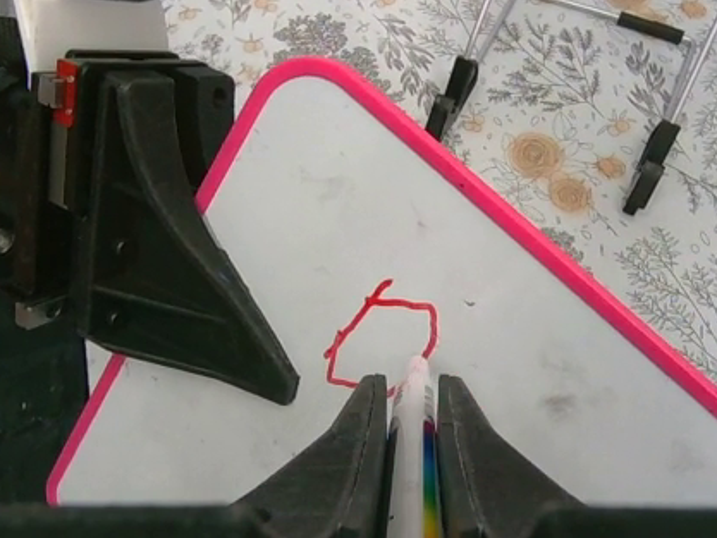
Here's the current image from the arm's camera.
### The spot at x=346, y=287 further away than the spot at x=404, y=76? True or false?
False

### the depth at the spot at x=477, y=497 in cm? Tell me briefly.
Looking through the camera, the spot at x=477, y=497 is about 8.2 cm away.

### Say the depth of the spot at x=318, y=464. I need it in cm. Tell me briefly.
The spot at x=318, y=464 is at a depth of 9.5 cm.

